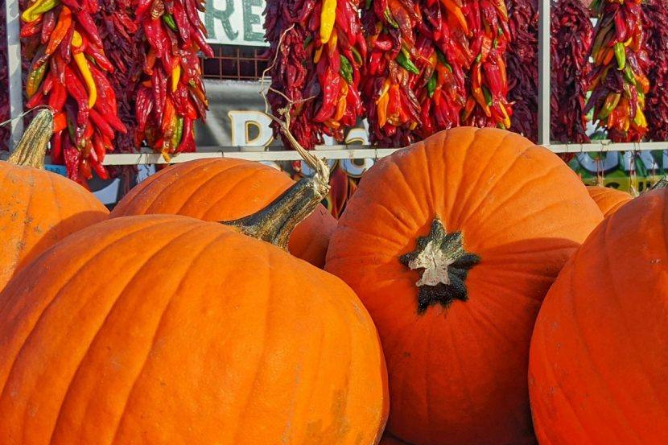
<question>what depth is the bundle of dried chiles near (63, 11) at
Use feet. Answer in a sentence.</question>
<answer>The distance between the lens and the bundle of dried chiles near (63, 11) is 6.5 ft.</answer>
<question>what depth is the yellow chile pepper near (87, 77) at
Use feet. Answer in a sentence.</question>
<answer>The distance between the lens and the yellow chile pepper near (87, 77) is 6.6 ft.</answer>
<question>what depth is the large orange pumpkin near (459, 276) at
Use feet. Answer in a sentence.</question>
<answer>The distance between the lens and the large orange pumpkin near (459, 276) is 3.9 ft.</answer>
